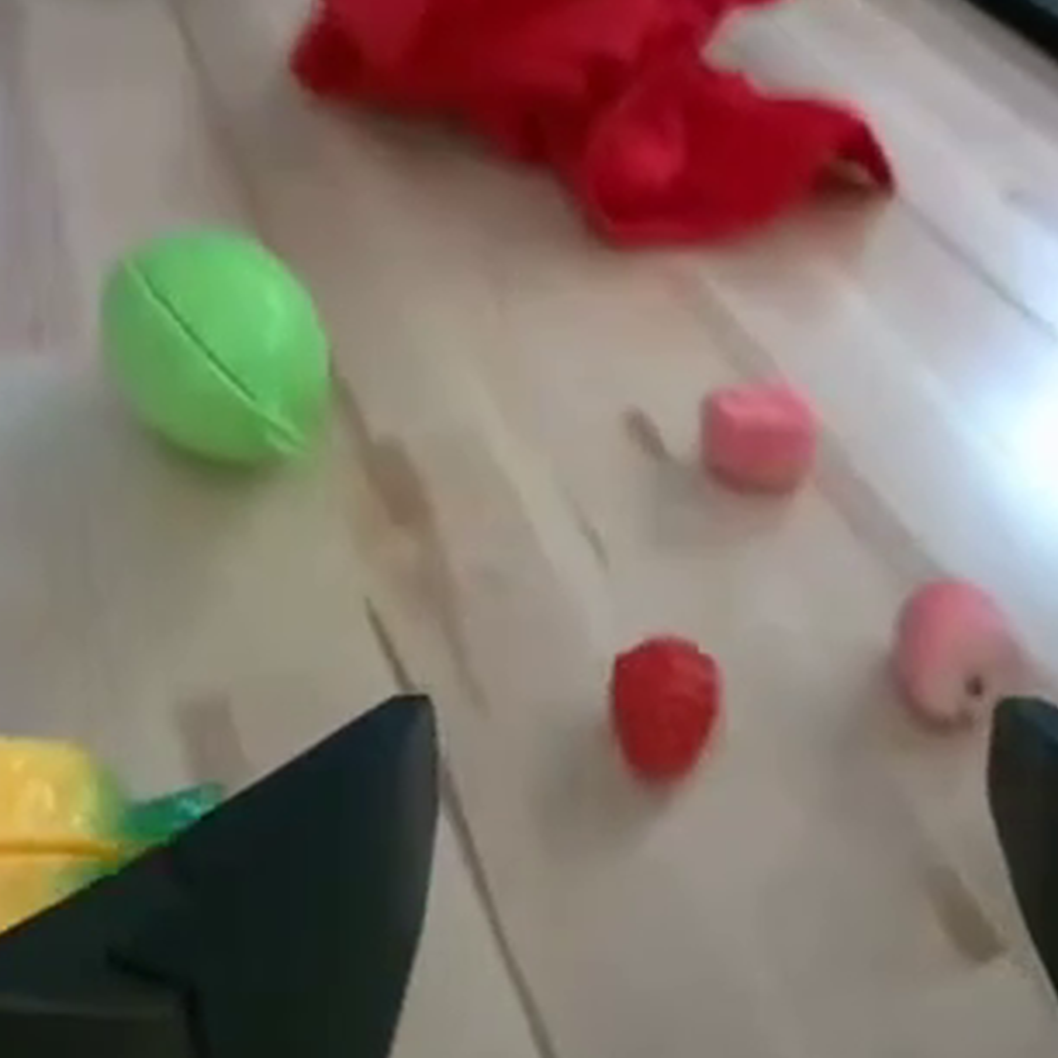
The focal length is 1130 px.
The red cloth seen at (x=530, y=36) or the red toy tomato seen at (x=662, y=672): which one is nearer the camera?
the red toy tomato
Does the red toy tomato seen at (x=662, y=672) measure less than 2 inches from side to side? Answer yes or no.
yes
